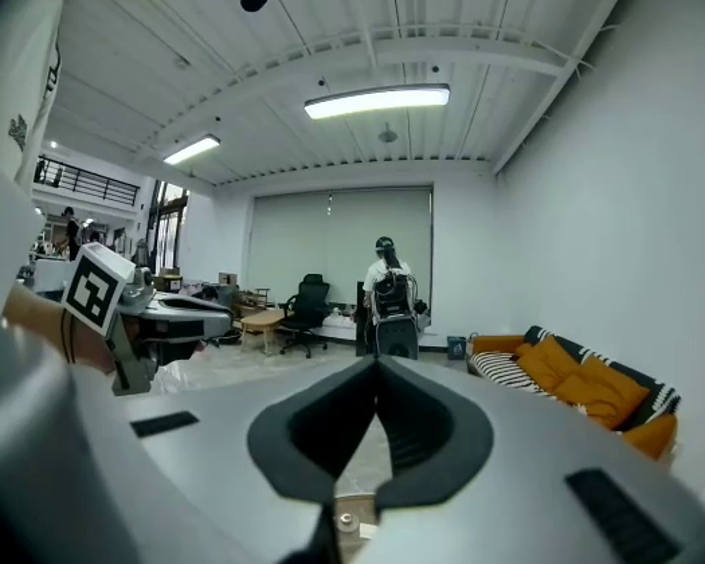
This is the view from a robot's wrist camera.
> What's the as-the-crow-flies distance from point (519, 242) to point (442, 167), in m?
roughly 1.646 meters
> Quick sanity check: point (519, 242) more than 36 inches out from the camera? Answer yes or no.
yes
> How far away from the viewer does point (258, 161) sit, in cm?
roughly 309.4 centimeters
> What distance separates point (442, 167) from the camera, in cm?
roughly 269.1 centimeters
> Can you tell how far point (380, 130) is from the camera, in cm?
roughly 215.3 centimeters
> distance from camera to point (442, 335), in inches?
roughly 113.5 inches
